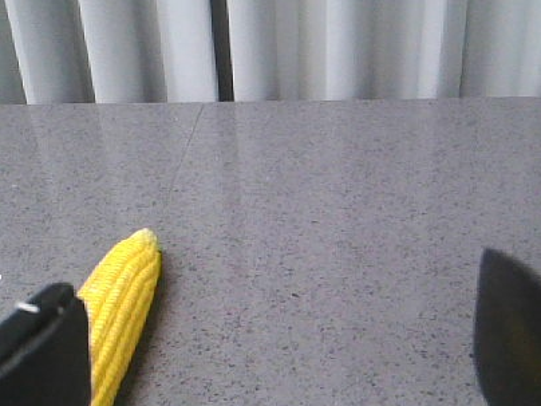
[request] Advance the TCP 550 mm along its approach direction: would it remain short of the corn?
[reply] No
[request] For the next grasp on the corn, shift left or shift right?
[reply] Left
